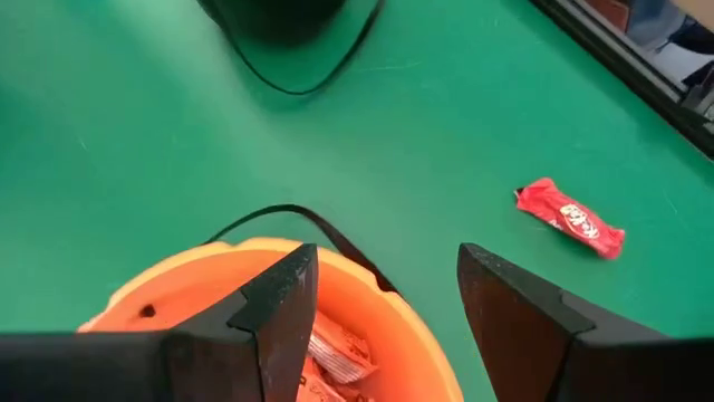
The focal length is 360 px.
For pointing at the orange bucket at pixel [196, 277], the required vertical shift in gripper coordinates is down.
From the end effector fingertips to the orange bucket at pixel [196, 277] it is 10.5 centimetres.
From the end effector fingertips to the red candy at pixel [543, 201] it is 22.8 centimetres.
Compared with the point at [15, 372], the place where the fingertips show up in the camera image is higher.
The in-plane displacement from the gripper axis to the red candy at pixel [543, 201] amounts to 13.9 centimetres right and 4.8 centimetres down.
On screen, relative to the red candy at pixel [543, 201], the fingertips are lower.
